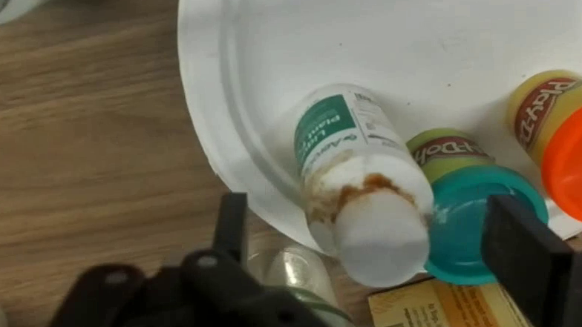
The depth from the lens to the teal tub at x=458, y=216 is 20.6 cm.
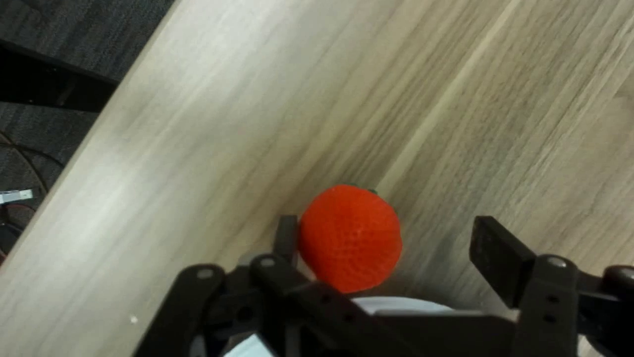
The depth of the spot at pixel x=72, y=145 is 114.2 cm.
